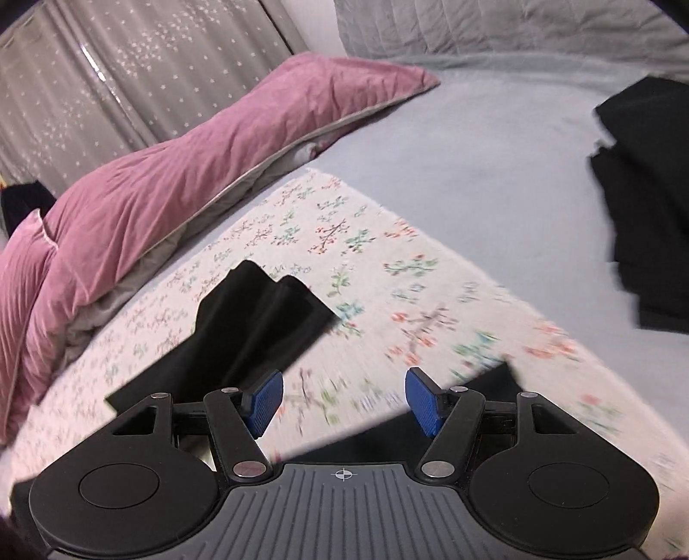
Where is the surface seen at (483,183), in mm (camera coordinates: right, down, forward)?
(152, -127, 321)

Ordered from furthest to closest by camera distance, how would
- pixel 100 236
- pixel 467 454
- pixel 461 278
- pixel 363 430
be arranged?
1. pixel 100 236
2. pixel 461 278
3. pixel 363 430
4. pixel 467 454

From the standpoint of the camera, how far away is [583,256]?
0.206 m

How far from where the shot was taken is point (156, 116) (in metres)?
1.578

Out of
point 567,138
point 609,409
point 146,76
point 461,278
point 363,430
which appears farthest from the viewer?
point 146,76

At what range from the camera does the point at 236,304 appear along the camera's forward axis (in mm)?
287

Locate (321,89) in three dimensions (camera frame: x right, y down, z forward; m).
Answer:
(-0.060, -0.454, 0.595)

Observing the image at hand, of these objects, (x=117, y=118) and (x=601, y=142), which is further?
(x=117, y=118)

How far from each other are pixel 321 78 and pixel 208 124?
28.9cm

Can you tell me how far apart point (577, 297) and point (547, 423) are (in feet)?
0.540

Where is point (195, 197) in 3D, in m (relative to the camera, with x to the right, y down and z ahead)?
(-0.316, -0.202, 0.581)

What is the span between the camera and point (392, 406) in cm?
20.1

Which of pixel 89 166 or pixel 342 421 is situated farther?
pixel 89 166

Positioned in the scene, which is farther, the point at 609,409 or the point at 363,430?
the point at 363,430

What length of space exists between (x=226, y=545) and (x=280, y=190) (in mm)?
593

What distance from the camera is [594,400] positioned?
142mm

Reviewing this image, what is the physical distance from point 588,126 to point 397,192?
0.306 m

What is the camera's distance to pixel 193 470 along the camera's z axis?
0.171 ft

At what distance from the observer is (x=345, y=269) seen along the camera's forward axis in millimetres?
324

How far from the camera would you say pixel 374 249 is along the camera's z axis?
0.325 metres

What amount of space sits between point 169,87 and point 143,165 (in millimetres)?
1525

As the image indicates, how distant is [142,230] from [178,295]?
0.750ft

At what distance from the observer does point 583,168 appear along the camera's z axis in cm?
26.4
